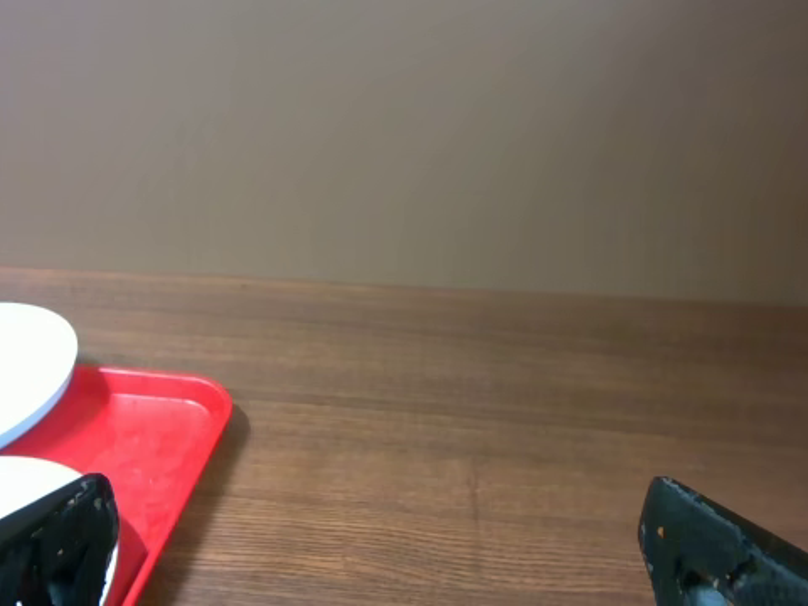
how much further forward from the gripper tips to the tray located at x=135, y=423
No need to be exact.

roughly 24 cm

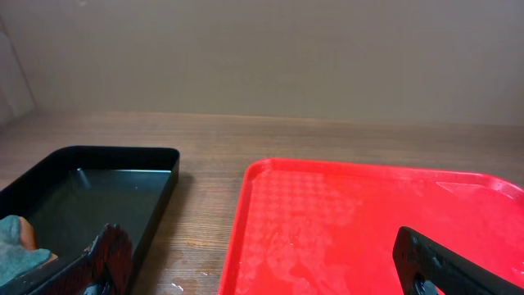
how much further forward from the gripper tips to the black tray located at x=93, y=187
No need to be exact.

roughly 24 cm

